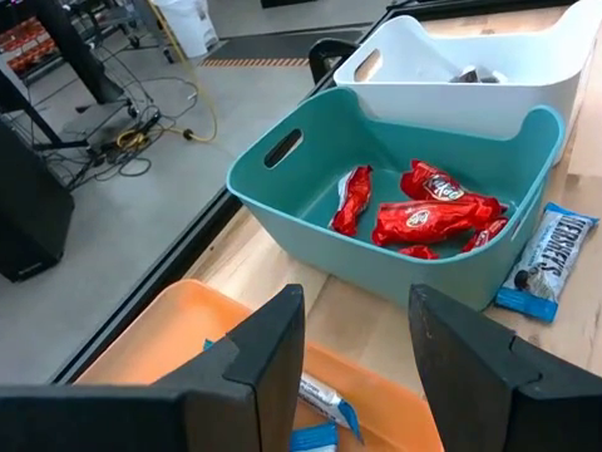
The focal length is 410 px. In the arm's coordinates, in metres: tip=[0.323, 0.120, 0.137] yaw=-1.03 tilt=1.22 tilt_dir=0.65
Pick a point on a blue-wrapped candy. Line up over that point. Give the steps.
Blue-wrapped candy: at (324, 402)
Where the gripper would land: below the image
Error right in the image ≈ -0.041 m
Error up in the image ≈ 0.032 m
Image right, in the arm's axes = (cos(yaw), sin(yaw)) = (cos(-1.03), sin(-1.03)) = (0.515, -0.857)
Image up, in the arm's axes = (-sin(yaw), cos(yaw)) = (0.857, 0.515)
Move = error right × image right + error up × image up = -0.041 × (0.515, -0.857) + 0.032 × (0.857, 0.515) = (0.006, 0.052) m
Goal = tip + move = (0.323, 0.120) + (0.006, 0.052) = (0.329, 0.172) m
Length of the move = √(0.006² + 0.052²) = 0.052 m
Lined up before the move (within 0.02 m)? 0.052 ≥ 0.02, so no
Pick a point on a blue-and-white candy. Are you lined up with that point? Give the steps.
Blue-and-white candy: at (549, 256)
Where the gripper would land: below the image
Error right in the image ≈ 0.101 m
Error up in the image ≈ 0.108 m
Image right, in the arm's axes = (cos(yaw), sin(yaw)) = (cos(-1.03), sin(-1.03)) = (0.515, -0.857)
Image up, in the arm's axes = (-sin(yaw), cos(yaw)) = (0.857, 0.515)
Move = error right × image right + error up × image up = 0.101 × (0.515, -0.857) + 0.108 × (0.857, 0.515) = (0.145, -0.031) m
Goal = tip + move = (0.323, 0.120) + (0.145, -0.031) = (0.468, 0.089) m
Length of the move = √(0.145² + (-0.031)²) = 0.148 m
Lined up (within 0.02 m)? 0.148 ≥ 0.02, so no
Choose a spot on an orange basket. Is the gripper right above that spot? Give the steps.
Orange basket: at (167, 339)
Where the gripper would land: below the image
Error right in the image ≈ -0.141 m
Error up in the image ≈ 0.079 m
Image right, in the arm's axes = (cos(yaw), sin(yaw)) = (cos(-1.03), sin(-1.03)) = (0.515, -0.857)
Image up, in the arm's axes = (-sin(yaw), cos(yaw)) = (0.857, 0.515)
Move = error right × image right + error up × image up = -0.141 × (0.515, -0.857) + 0.079 × (0.857, 0.515) = (-0.005, 0.162) m
Goal = tip + move = (0.323, 0.120) + (-0.005, 0.162) = (0.318, 0.282) m
Length of the move = √((-0.005)² + 0.162²) = 0.162 m
Lined up (within 0.02 m)? 0.162 ≥ 0.02, so no
